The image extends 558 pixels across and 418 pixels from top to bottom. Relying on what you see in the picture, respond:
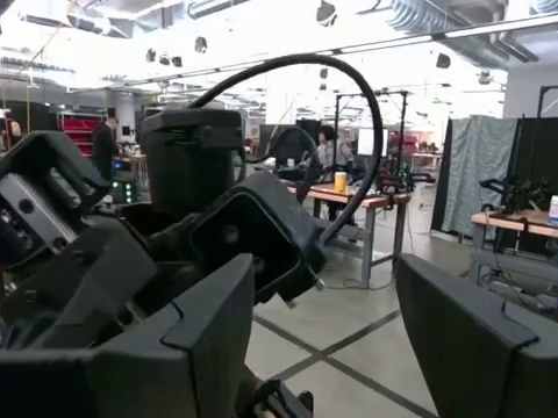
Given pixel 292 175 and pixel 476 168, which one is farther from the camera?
pixel 476 168

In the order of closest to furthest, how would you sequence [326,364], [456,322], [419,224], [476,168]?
[456,322], [326,364], [476,168], [419,224]

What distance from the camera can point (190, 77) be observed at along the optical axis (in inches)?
232.55

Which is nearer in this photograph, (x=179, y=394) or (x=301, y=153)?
(x=179, y=394)

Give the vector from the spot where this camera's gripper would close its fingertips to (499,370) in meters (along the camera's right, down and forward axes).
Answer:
(0.022, 0.010, -0.047)

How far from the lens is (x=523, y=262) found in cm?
269.0

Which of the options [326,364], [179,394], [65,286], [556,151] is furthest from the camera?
[556,151]

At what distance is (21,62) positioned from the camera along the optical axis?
15.854 ft

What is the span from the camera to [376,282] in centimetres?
366.8

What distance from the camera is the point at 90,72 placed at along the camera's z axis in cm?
532.7

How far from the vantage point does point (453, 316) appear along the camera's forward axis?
0.247 feet

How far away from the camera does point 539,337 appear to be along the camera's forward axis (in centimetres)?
6.0

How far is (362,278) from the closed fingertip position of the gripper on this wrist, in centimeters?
367.0

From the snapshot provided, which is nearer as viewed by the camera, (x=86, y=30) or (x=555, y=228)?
(x=555, y=228)

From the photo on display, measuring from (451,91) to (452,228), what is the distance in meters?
1.862

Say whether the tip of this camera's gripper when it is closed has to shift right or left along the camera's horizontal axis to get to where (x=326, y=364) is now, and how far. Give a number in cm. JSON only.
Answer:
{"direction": "right", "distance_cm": 28.5}

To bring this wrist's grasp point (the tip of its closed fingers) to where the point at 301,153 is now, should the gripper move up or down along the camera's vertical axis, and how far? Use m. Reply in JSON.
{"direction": "up", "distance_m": 0.660}

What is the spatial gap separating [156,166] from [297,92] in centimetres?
520.7

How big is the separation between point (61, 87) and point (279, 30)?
3.058 m

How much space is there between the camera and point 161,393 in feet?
0.157

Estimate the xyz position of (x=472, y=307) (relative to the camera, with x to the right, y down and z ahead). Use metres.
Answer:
(0.038, 0.019, 0.072)

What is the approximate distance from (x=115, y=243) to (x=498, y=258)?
10.617 ft

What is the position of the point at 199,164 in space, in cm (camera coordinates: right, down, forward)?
(-4.7, -2.7, 22.8)

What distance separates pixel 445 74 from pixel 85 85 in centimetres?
494.7

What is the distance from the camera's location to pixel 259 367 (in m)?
2.334

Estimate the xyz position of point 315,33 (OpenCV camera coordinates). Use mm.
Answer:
(474, -2261, 4810)

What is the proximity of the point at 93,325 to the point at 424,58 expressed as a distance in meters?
5.536
